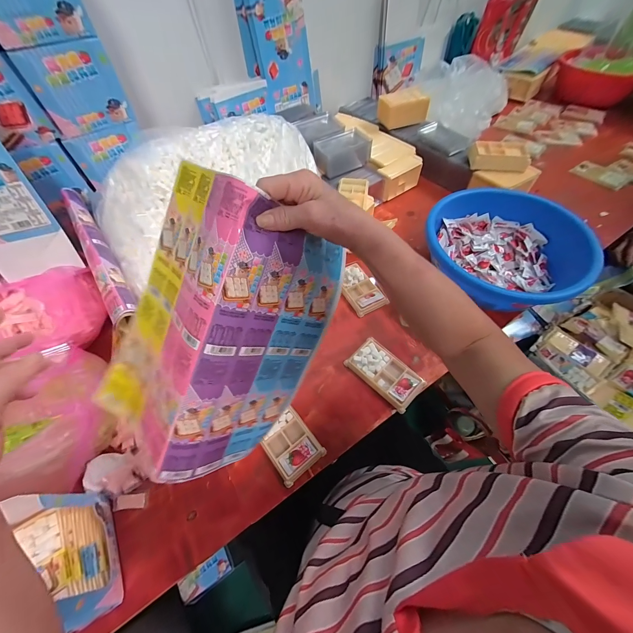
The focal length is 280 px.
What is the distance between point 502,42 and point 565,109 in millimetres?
365

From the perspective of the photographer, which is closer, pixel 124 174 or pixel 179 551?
pixel 179 551

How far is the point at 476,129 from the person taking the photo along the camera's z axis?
3.067ft

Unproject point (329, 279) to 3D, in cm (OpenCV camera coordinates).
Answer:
(1.7, -4.9, 36.2)

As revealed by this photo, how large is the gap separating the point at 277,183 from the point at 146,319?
0.253 metres

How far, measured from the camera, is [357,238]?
28.3cm

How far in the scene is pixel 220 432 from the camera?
0.349m

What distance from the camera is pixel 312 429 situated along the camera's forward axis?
0.488 m

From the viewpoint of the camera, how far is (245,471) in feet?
1.506

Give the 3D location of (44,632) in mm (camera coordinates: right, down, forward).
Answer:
(-228, 265, 232)

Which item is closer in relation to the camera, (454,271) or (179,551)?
(179,551)

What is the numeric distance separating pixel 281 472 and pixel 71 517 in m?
0.287

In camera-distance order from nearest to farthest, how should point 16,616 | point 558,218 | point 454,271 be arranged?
point 16,616 → point 454,271 → point 558,218

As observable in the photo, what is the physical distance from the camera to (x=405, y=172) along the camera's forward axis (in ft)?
2.590

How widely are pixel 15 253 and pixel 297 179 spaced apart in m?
0.671

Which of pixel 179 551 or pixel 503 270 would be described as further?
pixel 503 270

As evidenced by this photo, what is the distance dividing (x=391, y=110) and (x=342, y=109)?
26.3cm

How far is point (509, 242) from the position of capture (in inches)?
25.63

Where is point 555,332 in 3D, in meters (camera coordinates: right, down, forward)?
(0.607, 0.040, 0.702)

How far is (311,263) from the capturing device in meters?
0.332

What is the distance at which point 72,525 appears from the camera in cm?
37.5

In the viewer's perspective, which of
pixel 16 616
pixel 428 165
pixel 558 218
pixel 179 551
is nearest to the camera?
pixel 16 616

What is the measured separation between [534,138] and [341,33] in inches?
31.08
